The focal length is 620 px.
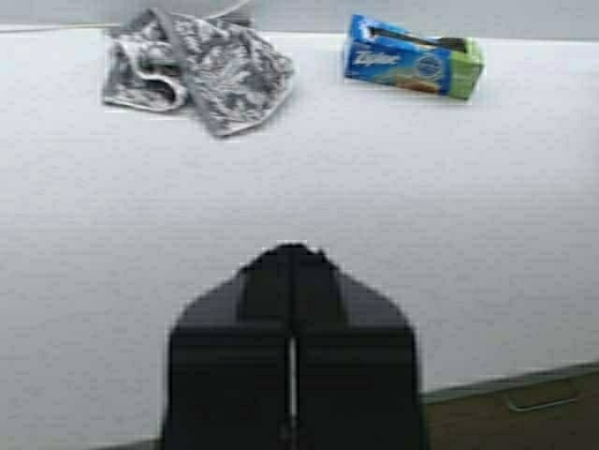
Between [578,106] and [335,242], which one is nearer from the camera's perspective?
[335,242]

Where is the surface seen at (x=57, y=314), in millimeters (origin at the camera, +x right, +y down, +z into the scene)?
(-211, 58, 541)

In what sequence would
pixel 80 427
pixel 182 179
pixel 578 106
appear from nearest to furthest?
pixel 80 427 < pixel 182 179 < pixel 578 106

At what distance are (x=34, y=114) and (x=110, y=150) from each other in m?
0.10

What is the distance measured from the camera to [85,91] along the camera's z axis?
28.37 inches

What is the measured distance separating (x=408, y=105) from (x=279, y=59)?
187 mm

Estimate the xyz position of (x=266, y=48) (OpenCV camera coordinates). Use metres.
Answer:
(-0.043, -0.246, 0.770)

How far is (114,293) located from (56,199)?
128 mm

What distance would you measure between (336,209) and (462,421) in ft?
0.97

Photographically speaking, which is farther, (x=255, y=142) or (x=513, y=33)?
(x=513, y=33)

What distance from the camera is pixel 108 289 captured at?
565 millimetres

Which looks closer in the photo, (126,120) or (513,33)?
(126,120)

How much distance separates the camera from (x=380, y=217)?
688mm

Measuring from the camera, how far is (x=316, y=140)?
0.75 m

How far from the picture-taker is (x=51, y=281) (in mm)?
559

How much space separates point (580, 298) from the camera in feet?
2.20

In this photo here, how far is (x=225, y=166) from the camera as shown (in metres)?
0.69

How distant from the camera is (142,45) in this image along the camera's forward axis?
717 mm

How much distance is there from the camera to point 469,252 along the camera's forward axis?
681 millimetres

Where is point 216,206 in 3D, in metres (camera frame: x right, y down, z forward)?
(-0.088, -0.042, 0.651)

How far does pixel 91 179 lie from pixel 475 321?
1.368ft

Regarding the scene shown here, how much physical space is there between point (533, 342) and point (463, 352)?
7.9cm

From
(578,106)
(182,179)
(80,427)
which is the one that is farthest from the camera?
(578,106)
